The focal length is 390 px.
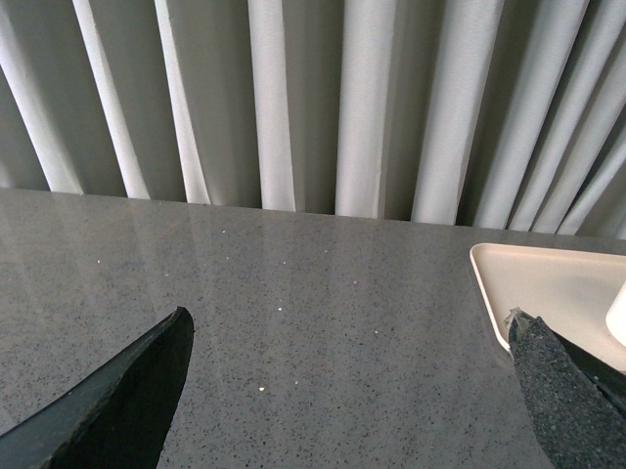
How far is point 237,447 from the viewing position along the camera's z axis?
1.048 ft

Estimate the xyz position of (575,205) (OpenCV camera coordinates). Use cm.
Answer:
(40.9, -5.4, 60.1)

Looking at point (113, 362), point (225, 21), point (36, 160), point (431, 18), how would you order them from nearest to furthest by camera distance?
point (113, 362) → point (431, 18) → point (225, 21) → point (36, 160)

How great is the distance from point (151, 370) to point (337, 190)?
1.988 ft

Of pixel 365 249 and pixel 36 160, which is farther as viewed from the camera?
pixel 36 160

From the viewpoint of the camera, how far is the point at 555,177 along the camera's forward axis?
57.9 cm

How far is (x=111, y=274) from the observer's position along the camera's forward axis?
521 mm

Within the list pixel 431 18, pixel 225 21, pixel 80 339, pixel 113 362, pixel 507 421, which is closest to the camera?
pixel 113 362

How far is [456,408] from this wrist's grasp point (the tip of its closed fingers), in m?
0.311

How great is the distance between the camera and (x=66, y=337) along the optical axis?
0.423m

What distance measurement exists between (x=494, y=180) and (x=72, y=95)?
0.704m

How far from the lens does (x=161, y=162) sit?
2.300 ft

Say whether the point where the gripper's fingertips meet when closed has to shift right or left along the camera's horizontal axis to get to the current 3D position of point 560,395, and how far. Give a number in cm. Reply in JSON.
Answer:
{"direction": "right", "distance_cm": 4.2}

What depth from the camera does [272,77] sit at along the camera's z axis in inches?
21.90

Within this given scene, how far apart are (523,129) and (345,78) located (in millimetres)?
258

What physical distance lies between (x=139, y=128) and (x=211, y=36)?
7.93 inches

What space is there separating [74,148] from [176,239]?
28.8cm

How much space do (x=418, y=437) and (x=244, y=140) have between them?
0.512 m

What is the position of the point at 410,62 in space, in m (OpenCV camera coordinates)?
(0.137, -0.250, 0.543)

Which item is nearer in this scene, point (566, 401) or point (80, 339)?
point (566, 401)

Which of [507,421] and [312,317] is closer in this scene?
[507,421]

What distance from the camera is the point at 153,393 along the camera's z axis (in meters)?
0.080

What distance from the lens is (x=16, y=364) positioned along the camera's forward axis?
15.36 inches

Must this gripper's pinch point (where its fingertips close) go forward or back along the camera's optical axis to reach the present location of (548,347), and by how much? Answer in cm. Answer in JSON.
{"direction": "back", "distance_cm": 1.8}

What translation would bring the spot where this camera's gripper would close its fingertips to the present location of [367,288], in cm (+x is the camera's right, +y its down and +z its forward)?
(6.2, 4.1, 40.1)

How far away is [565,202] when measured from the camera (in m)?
0.594

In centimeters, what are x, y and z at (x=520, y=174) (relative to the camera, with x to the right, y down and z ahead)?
(31.3, -9.9, 58.1)
